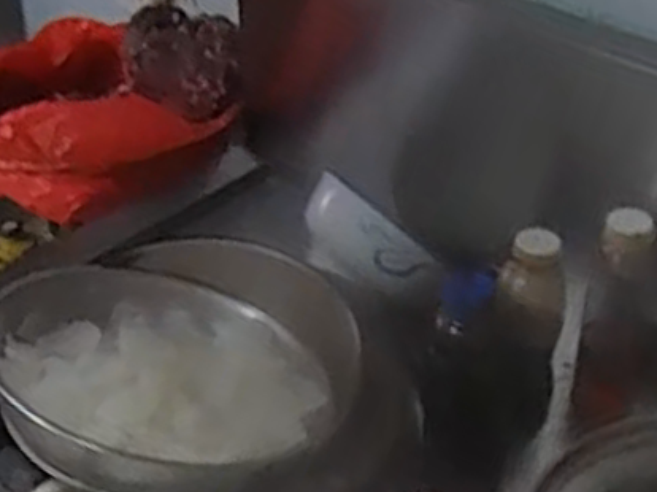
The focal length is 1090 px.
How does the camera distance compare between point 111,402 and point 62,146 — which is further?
point 62,146

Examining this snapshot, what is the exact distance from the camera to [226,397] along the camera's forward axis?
95.2 cm

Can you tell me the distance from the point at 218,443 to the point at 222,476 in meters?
0.05

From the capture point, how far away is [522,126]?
1.15 m

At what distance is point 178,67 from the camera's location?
1.32 meters

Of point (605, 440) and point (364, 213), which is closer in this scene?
point (605, 440)

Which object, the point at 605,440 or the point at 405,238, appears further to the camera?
the point at 405,238

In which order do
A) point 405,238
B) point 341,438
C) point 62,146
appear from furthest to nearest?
point 62,146
point 405,238
point 341,438

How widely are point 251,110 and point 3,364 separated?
579 millimetres

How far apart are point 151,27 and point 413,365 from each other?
0.62 metres

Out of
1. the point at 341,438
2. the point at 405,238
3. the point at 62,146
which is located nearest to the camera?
the point at 341,438

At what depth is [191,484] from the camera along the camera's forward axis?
835 millimetres

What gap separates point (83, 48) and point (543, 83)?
65.7 centimetres

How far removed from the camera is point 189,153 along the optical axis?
130.8 centimetres

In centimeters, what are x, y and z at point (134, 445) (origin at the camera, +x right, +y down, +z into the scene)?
(-15.3, 15.7, 84.4)

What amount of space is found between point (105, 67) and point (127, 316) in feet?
1.98

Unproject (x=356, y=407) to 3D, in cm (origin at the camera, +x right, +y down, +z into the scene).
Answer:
(2.2, 13.1, 89.2)

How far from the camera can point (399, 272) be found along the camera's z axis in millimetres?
1061

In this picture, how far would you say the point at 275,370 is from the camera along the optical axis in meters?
1.00

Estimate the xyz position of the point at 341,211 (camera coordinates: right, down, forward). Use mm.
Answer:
(13, -34, 1089)

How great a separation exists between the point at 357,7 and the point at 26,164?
465 millimetres

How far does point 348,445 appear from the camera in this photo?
0.89 meters

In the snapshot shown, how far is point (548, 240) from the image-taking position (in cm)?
96.6
